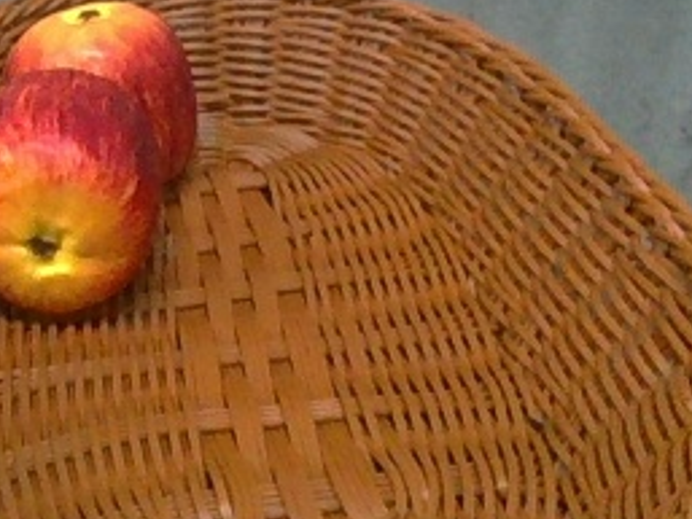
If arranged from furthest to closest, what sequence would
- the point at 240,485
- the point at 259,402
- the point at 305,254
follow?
1. the point at 305,254
2. the point at 259,402
3. the point at 240,485

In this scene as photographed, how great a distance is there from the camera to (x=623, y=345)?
0.308 meters

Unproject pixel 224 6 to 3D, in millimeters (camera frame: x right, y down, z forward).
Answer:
(-51, -107, 449)

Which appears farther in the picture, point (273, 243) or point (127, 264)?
point (273, 243)

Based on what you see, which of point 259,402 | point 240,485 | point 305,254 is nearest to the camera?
point 240,485

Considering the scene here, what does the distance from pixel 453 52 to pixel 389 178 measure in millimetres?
54

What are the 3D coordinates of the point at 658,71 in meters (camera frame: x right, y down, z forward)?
(0.160, -0.099, 0.590)

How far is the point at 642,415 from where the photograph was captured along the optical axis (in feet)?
0.944

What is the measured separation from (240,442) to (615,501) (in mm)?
94

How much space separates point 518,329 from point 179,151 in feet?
0.428

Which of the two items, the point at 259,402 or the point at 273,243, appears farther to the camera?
the point at 273,243

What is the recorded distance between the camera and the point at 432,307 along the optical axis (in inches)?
14.18

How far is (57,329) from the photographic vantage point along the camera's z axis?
1.074 feet

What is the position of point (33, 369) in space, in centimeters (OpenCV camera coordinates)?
(-9.2, 3.3, 31.1)

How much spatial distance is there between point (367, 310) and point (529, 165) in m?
0.075

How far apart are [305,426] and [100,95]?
116mm

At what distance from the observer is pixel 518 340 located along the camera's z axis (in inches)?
13.53

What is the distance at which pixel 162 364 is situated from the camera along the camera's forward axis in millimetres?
320

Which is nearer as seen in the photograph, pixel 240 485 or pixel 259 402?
pixel 240 485

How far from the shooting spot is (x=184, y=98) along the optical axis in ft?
1.235

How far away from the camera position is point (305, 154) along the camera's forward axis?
0.435m

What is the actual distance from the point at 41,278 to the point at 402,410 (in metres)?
0.112

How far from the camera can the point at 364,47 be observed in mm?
440
